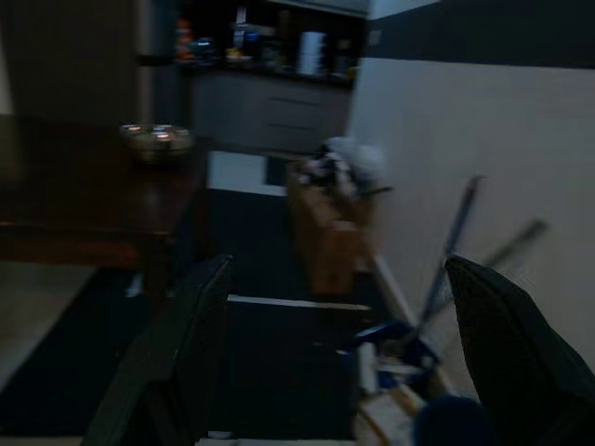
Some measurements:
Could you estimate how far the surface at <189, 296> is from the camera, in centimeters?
Somewhere near 8.1 centimeters.
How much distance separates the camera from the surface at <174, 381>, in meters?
I'd say 0.065 meters.
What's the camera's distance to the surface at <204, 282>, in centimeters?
Roughly 8.6 centimeters.
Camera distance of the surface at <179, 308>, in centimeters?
Its depth is about 7.8 centimeters.
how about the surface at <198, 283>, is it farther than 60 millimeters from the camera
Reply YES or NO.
YES
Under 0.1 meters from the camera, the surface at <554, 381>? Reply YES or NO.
YES
